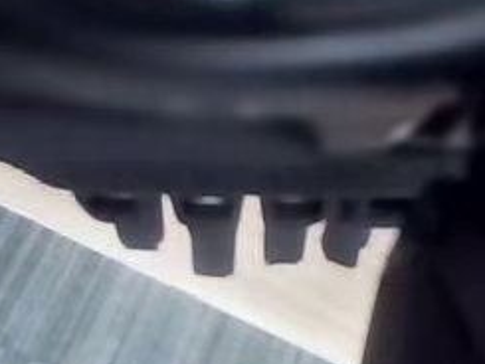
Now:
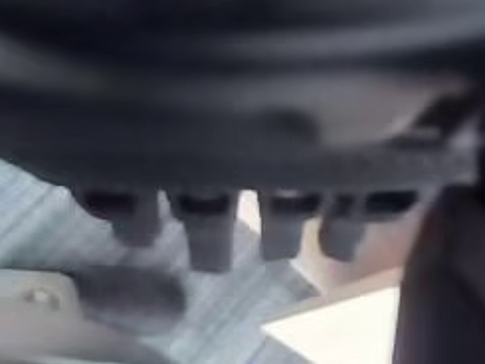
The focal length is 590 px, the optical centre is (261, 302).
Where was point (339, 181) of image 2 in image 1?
on the gripper
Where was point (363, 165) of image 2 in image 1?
on the gripper
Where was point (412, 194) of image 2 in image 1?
on the gripper
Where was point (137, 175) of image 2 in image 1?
on the gripper
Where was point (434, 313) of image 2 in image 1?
on the gripper
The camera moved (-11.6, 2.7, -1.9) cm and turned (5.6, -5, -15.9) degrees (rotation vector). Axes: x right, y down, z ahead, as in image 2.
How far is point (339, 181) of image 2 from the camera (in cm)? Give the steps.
Same point in image 1: it moves with the camera, so can't triangulate
Depth: about 7.0 cm
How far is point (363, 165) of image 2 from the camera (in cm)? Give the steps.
Same point in image 1: it moves with the camera, so can't triangulate
Depth: about 6.5 cm
